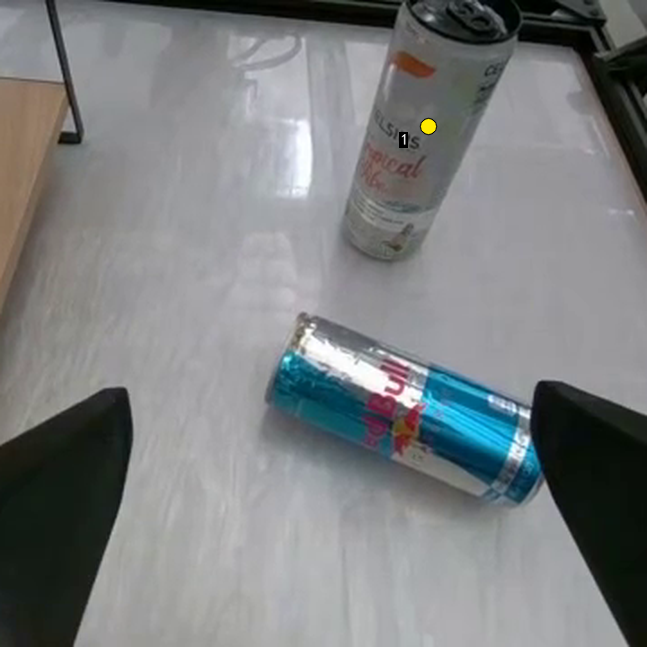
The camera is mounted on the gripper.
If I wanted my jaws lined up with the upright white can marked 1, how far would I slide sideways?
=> Right 0.067 meters.
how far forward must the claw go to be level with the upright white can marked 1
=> 0.212 meters.
